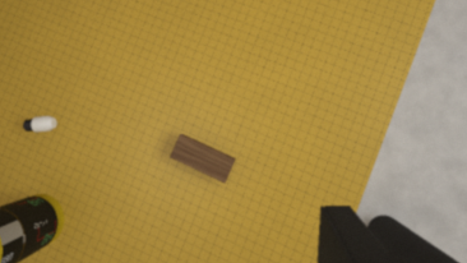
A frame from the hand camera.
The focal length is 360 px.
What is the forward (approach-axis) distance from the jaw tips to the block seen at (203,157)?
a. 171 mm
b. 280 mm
b
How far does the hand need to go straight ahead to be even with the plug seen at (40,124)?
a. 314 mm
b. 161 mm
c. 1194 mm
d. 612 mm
a
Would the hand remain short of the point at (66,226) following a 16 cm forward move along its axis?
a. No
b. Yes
b
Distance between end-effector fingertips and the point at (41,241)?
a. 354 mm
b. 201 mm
a
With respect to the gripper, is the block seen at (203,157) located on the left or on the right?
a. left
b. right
b
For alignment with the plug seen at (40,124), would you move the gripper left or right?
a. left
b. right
a
